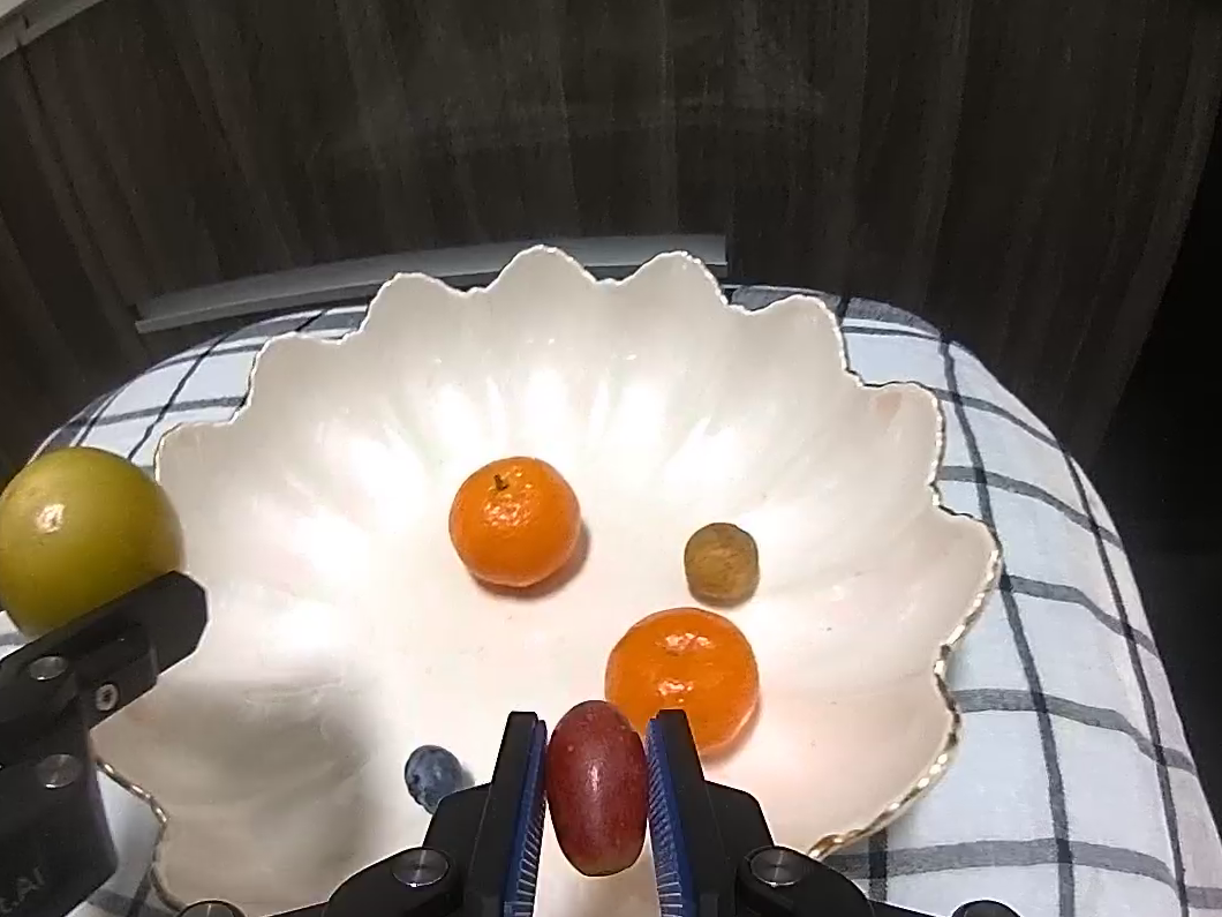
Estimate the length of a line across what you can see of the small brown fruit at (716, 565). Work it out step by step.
Real span: about 2.5 cm
Edge pixels: (684, 565), (759, 565)
Span in pixels = 759 - 684 = 75 px
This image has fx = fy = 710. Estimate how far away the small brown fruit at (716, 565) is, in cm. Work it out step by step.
Distance = focal length * real span / span in pixels = 710 * 2.5 / 75 = 23.7 cm
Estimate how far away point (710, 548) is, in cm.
23.5
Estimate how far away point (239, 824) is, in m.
0.18
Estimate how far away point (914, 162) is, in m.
0.46
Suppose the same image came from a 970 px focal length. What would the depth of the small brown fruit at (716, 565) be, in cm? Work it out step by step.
Distance = focal length * real span / span in pixels = 970 * 2.5 / 75 = 32.3 cm
